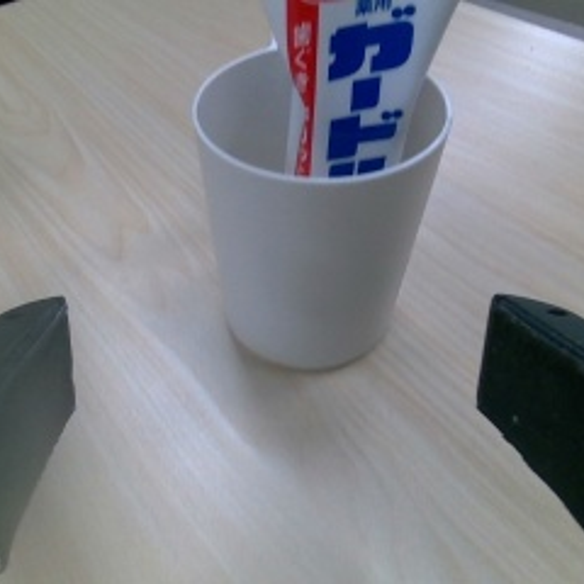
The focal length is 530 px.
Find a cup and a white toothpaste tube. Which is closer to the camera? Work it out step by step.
Cup: at (312, 237), depth ~ 14.8 cm
White toothpaste tube: at (358, 45), depth ~ 12.6 cm
Compare the depths: 12.6 < 14.8
Answer: white toothpaste tube
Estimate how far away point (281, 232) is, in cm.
15.0
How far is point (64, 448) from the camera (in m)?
0.19
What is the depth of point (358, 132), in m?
0.14
